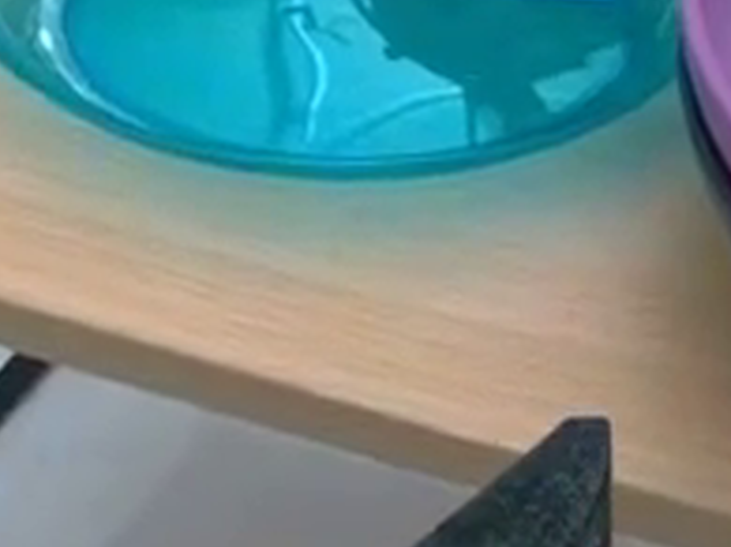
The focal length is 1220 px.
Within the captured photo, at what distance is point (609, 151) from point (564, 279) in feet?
0.12

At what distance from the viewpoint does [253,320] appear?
0.641 ft

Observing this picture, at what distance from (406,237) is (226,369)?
3.8 centimetres

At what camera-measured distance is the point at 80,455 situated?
1.192 feet

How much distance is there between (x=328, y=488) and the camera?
13.76 inches

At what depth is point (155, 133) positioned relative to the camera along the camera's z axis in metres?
0.23

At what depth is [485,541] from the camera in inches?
3.15

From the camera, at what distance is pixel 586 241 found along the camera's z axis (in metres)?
0.20

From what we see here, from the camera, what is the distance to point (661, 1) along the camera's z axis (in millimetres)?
259

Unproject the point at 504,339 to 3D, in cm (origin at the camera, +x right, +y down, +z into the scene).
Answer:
(2.2, 1.0, 19.0)

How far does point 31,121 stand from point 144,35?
0.097 ft

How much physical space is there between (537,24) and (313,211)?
7.4cm

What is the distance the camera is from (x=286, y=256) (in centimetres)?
20.6

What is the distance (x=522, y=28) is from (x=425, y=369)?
0.10 m

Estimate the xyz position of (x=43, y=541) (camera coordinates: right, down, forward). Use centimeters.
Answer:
(-8.1, 7.0, 34.3)

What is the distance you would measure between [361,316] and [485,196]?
0.04 meters

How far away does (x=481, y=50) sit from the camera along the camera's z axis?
0.25m

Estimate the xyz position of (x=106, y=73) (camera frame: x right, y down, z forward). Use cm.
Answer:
(-4.6, -3.7, 24.0)
